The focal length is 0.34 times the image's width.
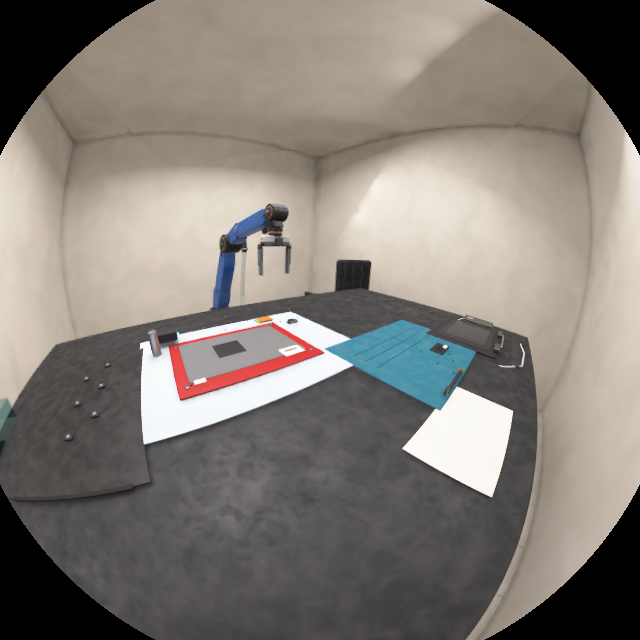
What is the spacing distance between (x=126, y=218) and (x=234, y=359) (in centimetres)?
224.0

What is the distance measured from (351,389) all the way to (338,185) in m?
2.83

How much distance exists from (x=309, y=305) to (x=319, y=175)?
8.251ft

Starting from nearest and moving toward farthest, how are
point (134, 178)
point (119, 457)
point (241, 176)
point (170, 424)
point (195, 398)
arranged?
point (119, 457), point (170, 424), point (195, 398), point (134, 178), point (241, 176)

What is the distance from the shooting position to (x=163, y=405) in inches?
16.06

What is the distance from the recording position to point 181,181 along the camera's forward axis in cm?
169.4

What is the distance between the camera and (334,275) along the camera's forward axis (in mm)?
2952

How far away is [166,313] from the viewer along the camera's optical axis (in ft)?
6.71

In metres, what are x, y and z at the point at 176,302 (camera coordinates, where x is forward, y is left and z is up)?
(2.099, 1.639, 0.200)

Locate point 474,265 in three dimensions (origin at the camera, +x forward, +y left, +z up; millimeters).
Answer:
(1558, -1383, 488)

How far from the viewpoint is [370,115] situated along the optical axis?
141.4 cm

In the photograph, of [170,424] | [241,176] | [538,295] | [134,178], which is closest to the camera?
[170,424]

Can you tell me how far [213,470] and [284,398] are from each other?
0.26 metres

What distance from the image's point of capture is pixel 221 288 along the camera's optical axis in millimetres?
1340

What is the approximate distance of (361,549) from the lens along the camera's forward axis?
176 millimetres

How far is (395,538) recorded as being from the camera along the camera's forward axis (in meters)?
0.19

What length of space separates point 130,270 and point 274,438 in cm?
240.9

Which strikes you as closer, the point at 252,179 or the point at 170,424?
the point at 170,424

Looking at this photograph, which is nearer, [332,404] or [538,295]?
[332,404]

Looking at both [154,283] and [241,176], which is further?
[241,176]

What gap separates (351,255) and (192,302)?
2.03 m

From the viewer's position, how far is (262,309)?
121.6cm

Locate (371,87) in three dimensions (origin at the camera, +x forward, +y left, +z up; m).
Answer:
(0.974, -0.412, 1.859)
